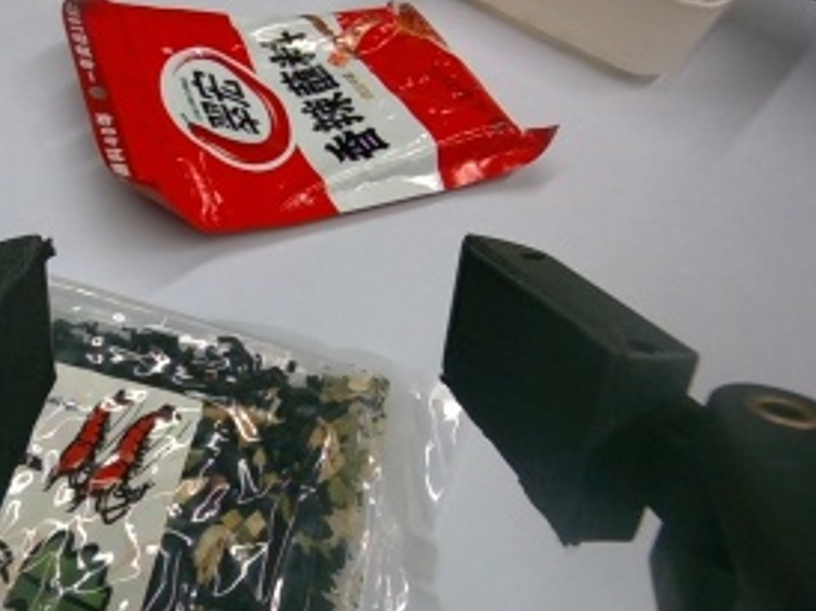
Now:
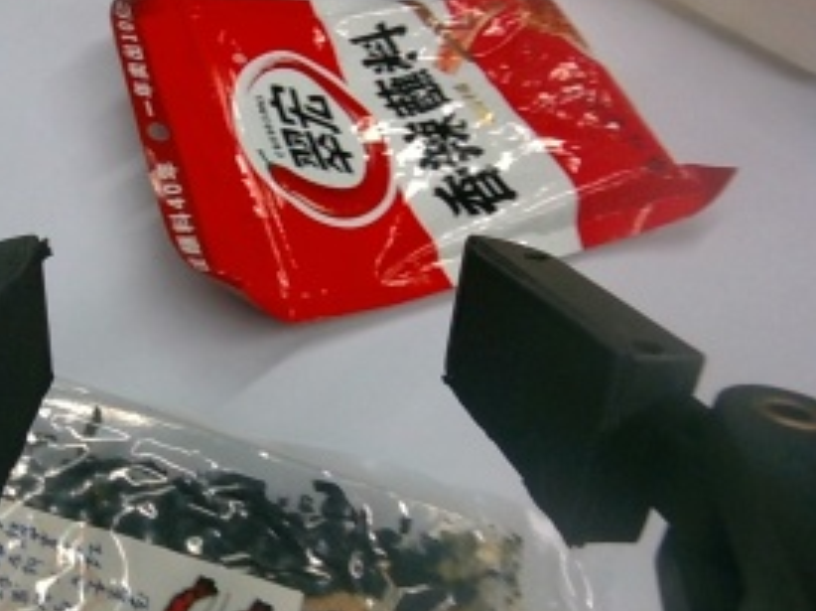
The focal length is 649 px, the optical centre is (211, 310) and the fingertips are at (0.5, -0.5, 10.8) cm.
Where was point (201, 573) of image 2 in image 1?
[121, 388]
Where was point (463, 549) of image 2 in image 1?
[338, 384]
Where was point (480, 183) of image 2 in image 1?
[362, 139]
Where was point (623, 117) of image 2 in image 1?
[473, 93]
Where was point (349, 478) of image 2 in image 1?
[253, 339]
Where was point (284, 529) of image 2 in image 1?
[191, 364]
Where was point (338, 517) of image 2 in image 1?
[236, 359]
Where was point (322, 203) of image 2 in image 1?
[234, 152]
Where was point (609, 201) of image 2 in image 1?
[462, 151]
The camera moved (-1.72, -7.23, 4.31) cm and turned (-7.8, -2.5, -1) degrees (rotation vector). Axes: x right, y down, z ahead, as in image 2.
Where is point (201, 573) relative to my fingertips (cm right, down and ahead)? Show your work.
In image 1: (121, 388)
Lens distortion: small
Corrected for the turn = (121, 388) rotated by (7.8, 2.5, 1) degrees = (150, 298)
Disparity in y = 298 − 573 = -275 px
Pixels from centre = 298 − 310 = -12 px
Depth = (focal length × move down − pixels from centre × move ahead) ÷ disparity = (649 × (-7.23) − (-12) × 4.31) ÷ (-275) = (-4692.27 − (-51.72)) ÷ (-275) = -4640.55 ÷ (-275) = 16.9 cm
Right of the camera = (x − centre x) × depth ÷ focal length = (201 − 211) × 16.9 ÷ 649 = -0.3 cm
Down from the camera = (y − centre y) × depth ÷ focal length = (573 − 310) × 16.9 ÷ 649 = 6.8 cm
Offset = (right, down, depth) − fingertips = (-0.3, 6.8, 16.9) − (0.5, -0.5, 10.8) = (-0.8, 7.3, 6.1) cm
Between the fingers? no
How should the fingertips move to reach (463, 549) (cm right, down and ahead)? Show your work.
In image 1: (338, 384)
Lens distortion: small
Corrected for the turn = (338, 384) rotated by (7.8, 2.5, 1) degrees = (366, 298)
Disparity in y = 298 − 549 = -251 px
Pixels from centre = 298 − 310 = -12 px
Depth = (focal length × move down − pixels from centre × move ahead) ÷ disparity = (649 × (-7.23) − (-12) × 4.31) ÷ (-251) = (-4692.27 − (-51.72)) ÷ (-251) = -4640.55 ÷ (-251) = 18.5 cm
Right of the camera = (x − centre x) × depth ÷ focal length = (463 − 211) × 18.5 ÷ 649 = 7.2 cm
Down from the camera = (y − centre y) × depth ÷ focal length = (549 − 310) × 18.5 ÷ 649 = 6.8 cm
Offset = (right, down, depth) − fingertips = (7.2, 6.8, 18.5) − (0.5, -0.5, 10.8) = (6.7, 7.3, 7.7) cm
Between the fingers? no
